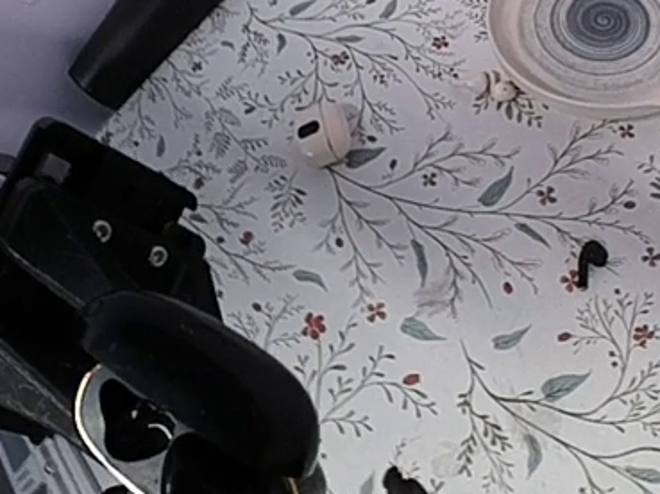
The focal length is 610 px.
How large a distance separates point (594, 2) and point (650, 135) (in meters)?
0.121

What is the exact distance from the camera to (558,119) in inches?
16.26

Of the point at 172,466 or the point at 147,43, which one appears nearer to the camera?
the point at 172,466

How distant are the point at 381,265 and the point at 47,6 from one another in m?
0.449

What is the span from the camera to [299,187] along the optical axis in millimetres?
481

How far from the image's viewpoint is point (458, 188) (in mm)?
424

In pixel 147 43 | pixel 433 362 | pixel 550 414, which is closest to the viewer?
pixel 550 414

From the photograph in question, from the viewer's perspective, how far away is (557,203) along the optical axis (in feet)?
1.286

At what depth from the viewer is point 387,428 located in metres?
0.379

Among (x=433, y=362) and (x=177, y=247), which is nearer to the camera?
(x=177, y=247)

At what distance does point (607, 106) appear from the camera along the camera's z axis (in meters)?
0.376

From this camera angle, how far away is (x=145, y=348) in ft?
0.319

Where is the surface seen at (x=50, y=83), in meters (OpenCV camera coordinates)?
(-0.312, -0.182, 0.617)

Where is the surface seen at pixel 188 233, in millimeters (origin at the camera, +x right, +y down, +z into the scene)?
(-47, -4, 199)

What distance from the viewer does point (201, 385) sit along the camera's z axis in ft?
0.305

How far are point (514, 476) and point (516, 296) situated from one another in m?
0.113

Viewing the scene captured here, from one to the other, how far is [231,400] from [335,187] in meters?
0.382
